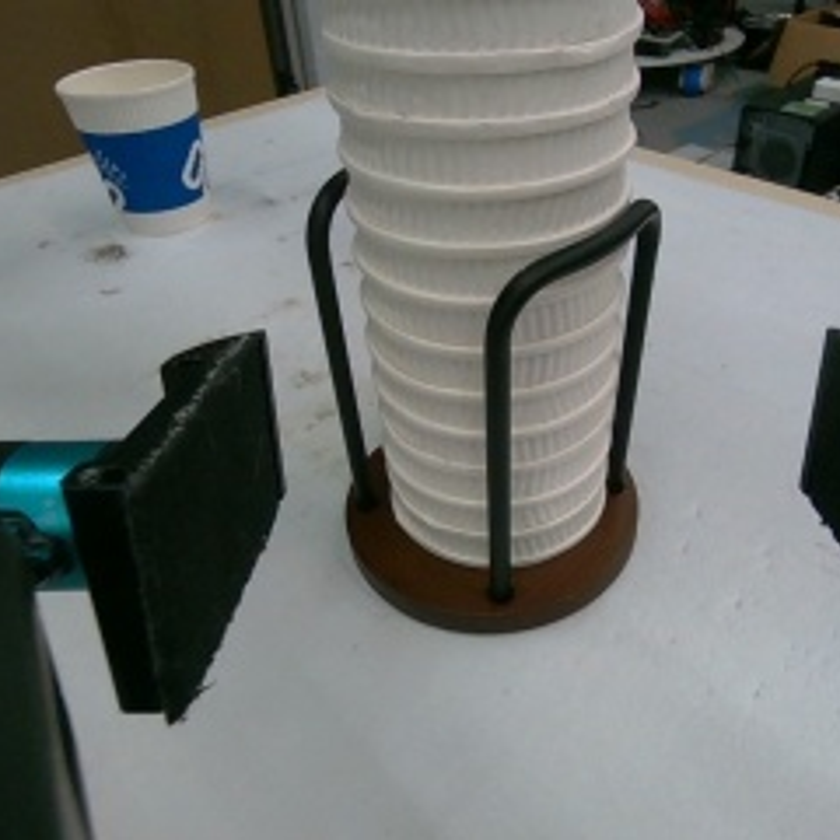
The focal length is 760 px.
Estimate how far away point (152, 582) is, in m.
0.075
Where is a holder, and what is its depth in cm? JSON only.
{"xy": [502, 600], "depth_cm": 24.2}
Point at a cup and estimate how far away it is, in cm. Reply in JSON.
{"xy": [131, 99], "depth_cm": 44.0}
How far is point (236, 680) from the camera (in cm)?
23.6
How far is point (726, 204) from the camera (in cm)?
50.2
